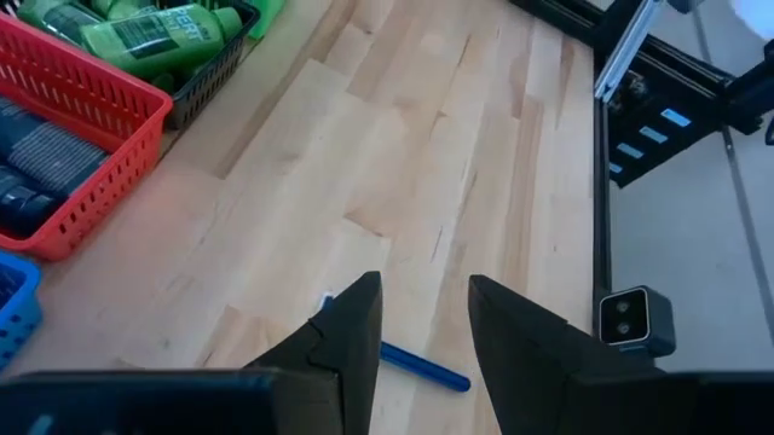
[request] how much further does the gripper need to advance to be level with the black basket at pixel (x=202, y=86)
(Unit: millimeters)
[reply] 183 mm.
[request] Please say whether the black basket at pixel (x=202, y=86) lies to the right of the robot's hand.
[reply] No.
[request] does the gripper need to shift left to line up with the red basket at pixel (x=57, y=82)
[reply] Yes.
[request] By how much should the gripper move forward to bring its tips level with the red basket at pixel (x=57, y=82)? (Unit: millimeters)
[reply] 158 mm.
